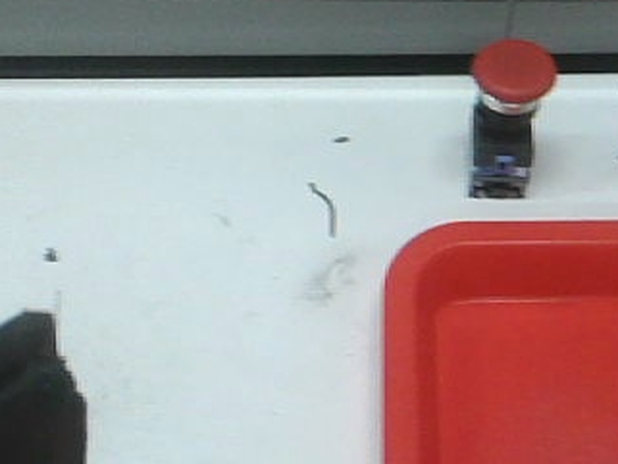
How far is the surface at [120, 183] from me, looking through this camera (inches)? I'd say 18.7 in.
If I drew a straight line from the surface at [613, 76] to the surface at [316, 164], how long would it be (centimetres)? Just about 17.4 cm.
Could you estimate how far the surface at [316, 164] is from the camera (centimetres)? The camera is 47.5 cm from the surface at [316, 164].
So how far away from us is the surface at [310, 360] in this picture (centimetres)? 41.0 cm or so.
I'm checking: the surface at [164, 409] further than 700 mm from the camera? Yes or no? No
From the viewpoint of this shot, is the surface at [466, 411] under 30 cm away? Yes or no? No
